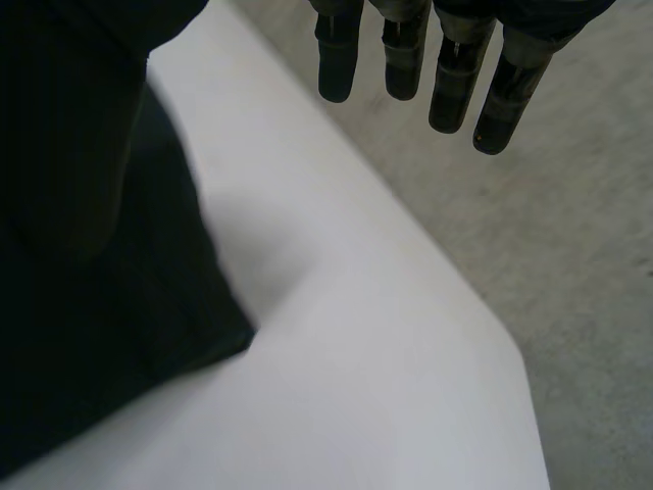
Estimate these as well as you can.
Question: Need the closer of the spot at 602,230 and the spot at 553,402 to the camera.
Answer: the spot at 602,230

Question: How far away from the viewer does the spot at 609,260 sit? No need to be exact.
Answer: roughly 22in

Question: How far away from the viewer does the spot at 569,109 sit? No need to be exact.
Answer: roughly 21in

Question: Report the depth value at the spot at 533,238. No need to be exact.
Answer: roughly 23in

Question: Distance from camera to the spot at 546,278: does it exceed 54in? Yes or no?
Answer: no

